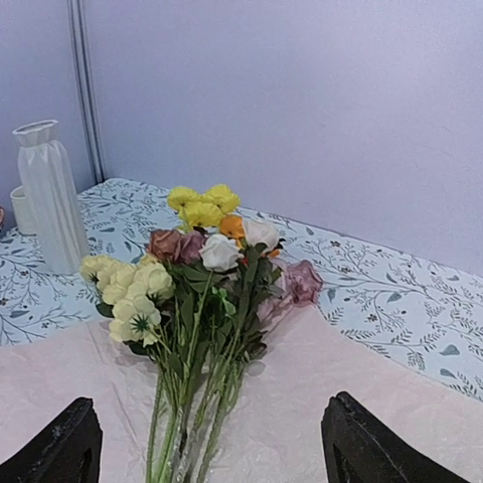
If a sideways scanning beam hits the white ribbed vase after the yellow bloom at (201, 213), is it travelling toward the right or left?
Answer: left
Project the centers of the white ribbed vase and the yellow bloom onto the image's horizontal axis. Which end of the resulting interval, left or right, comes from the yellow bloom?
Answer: right
